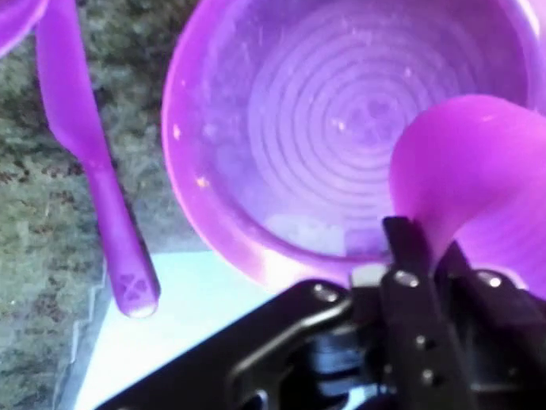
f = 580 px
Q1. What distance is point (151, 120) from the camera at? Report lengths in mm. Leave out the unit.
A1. 268

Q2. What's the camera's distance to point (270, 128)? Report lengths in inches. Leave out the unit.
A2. 10.5

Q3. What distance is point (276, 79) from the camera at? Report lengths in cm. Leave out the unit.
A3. 25.6

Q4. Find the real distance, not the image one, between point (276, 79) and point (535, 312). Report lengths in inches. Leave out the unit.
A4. 6.8

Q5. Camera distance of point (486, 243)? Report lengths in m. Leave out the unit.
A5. 0.212

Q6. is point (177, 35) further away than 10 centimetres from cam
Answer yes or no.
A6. Yes

